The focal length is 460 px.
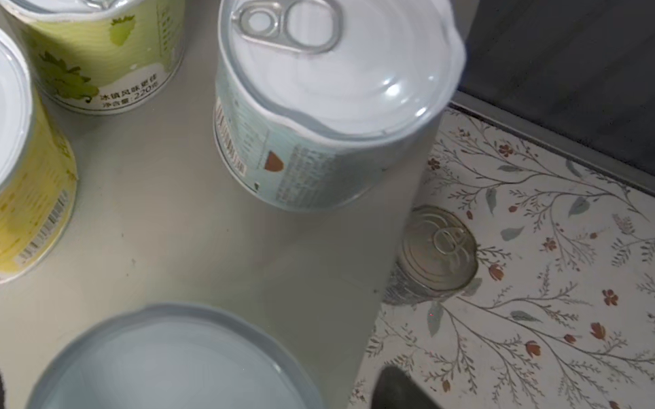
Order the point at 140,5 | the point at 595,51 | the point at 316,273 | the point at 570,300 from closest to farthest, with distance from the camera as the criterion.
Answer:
the point at 140,5, the point at 316,273, the point at 595,51, the point at 570,300

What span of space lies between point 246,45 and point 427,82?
5.4cm

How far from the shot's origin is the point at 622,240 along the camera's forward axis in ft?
2.140

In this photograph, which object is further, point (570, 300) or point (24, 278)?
point (570, 300)

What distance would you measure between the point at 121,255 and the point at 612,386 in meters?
0.570

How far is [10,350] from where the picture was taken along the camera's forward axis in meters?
0.145

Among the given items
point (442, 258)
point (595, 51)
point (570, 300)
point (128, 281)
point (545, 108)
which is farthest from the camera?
point (545, 108)

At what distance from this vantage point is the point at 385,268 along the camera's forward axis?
0.191 metres

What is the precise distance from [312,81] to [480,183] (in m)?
0.525

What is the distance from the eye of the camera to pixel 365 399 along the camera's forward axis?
1.711ft

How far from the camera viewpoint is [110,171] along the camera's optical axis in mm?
171

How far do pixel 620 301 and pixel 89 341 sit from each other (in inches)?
25.03

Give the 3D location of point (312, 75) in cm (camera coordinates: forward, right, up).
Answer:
(13.7, -0.5, 3.6)

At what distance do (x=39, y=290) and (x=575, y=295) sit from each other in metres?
0.587

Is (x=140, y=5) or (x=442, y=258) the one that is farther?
(x=442, y=258)

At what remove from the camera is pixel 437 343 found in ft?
1.837

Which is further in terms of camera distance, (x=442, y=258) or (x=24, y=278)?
(x=442, y=258)

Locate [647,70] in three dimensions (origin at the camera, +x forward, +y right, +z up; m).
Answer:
(0.576, 0.313, 0.137)

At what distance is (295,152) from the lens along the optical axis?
0.465 feet

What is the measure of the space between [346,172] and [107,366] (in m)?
0.089

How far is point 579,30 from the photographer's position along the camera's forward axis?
0.553 m

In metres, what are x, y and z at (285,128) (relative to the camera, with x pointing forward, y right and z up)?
(0.132, -0.013, 0.020)

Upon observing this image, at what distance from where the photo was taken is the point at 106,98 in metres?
0.166
